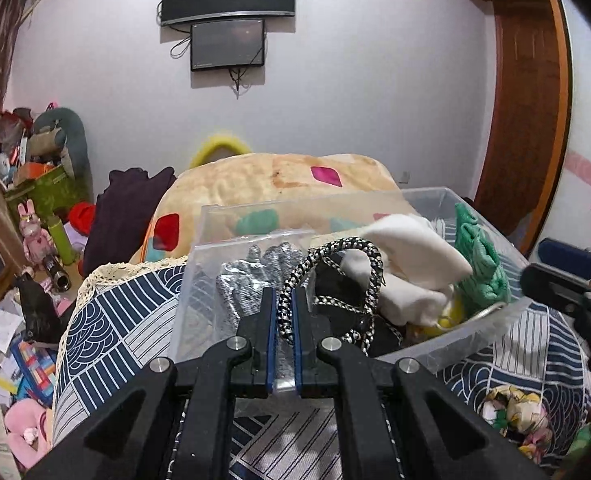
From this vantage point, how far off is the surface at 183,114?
118.4 centimetres
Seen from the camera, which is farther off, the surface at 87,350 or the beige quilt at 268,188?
the beige quilt at 268,188
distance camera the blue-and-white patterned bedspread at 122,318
19.7 centimetres
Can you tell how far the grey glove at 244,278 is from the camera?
13.2 centimetres
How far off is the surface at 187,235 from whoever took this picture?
51.5 centimetres
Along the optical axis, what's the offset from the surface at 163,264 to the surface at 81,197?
85.2 centimetres
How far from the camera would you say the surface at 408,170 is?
169.5 centimetres
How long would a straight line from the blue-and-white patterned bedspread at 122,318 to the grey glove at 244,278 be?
16.8 centimetres
